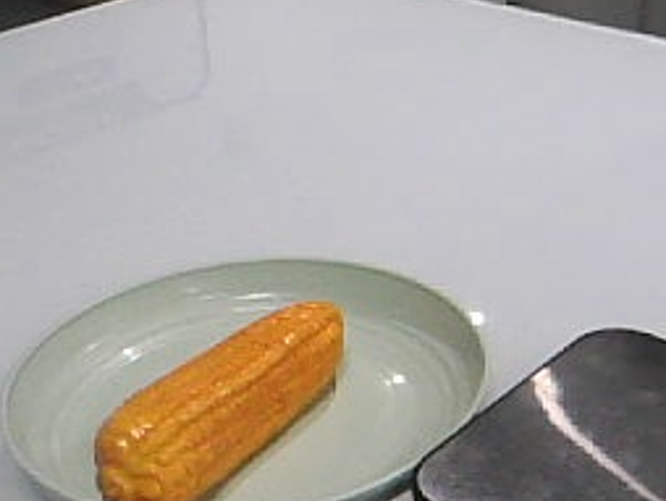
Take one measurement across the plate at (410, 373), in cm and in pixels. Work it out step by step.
Real size: about 19.0 cm
Edge pixels: (3, 401), (475, 401)
Apparent size = 475 - 3 = 472 px
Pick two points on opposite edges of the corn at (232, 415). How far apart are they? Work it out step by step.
Real size: about 4.5 cm
Edge pixels: (184, 362), (261, 448)
Apparent size = sqrt((261 - 184)^2 + (448 - 362)^2) = 115 px
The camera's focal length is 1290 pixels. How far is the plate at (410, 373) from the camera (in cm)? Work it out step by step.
Distance = focal length * real size / apparent size = 1290 * 19.0 / 472 = 51.9 cm
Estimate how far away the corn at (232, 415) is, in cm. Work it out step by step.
Distance = focal length * real size / apparent size = 1290 * 4.5 / 115 = 50.5 cm
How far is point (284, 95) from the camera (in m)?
0.901
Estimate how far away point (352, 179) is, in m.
0.774
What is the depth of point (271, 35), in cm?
102.0
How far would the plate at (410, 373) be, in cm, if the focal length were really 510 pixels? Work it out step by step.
Distance = focal length * real size / apparent size = 510 * 19.0 / 472 = 20.5 cm
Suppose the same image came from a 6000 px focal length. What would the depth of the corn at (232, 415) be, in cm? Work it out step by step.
Distance = focal length * real size / apparent size = 6000 * 4.5 / 115 = 234.8 cm
